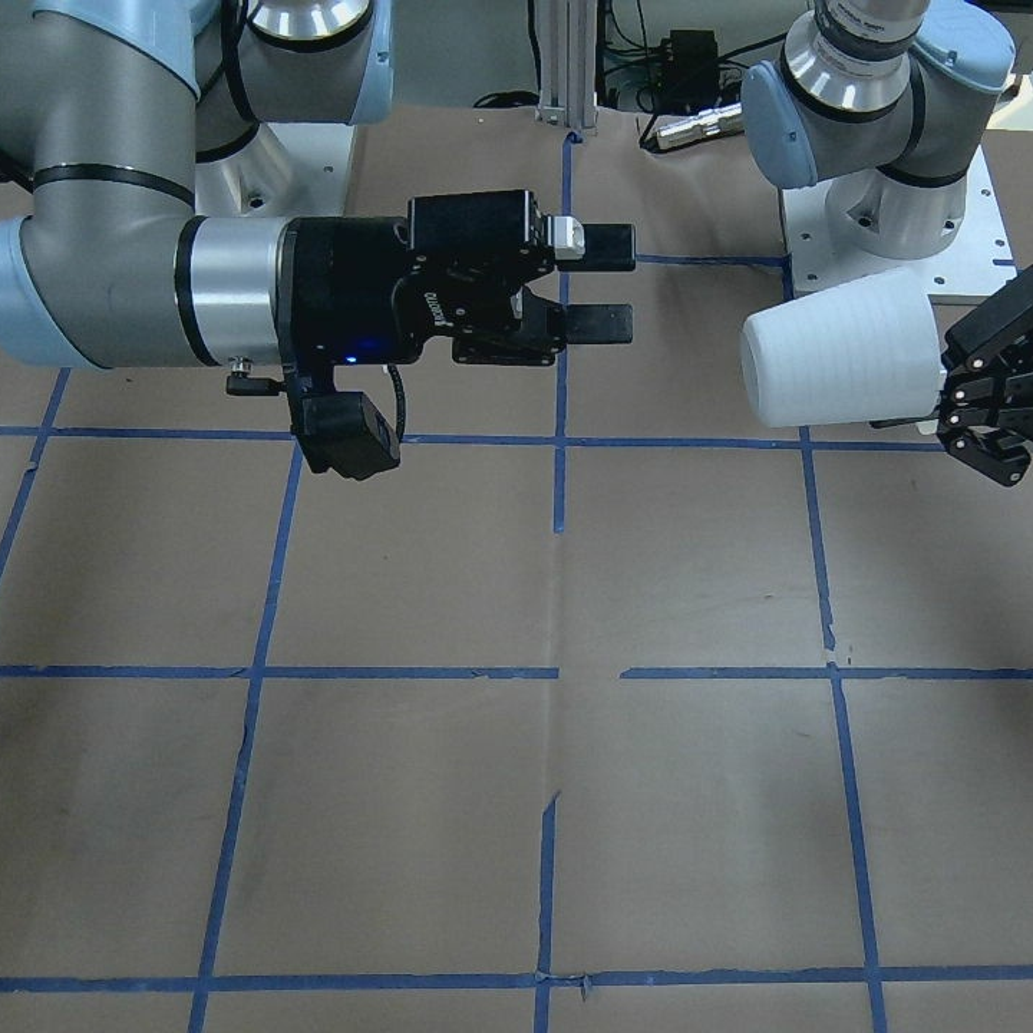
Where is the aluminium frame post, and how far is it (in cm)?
(565, 29), 109.0 cm
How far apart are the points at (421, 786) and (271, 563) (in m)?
0.25
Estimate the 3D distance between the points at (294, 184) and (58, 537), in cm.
45.3
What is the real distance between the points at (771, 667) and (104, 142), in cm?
61.6
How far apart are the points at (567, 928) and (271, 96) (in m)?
0.78
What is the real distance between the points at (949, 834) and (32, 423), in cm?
90.7
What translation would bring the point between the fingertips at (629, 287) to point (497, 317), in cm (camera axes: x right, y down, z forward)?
-7.0, 1.5, 0.6
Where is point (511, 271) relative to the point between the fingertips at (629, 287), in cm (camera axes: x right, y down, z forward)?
-5.6, 0.4, -4.9
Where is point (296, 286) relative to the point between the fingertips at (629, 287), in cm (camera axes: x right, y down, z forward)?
-16.1, 0.9, -3.9
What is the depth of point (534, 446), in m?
0.97
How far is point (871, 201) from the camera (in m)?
1.07
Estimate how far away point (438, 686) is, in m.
0.84
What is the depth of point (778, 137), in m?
0.91
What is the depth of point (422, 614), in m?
0.87
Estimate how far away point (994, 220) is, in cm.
114.0
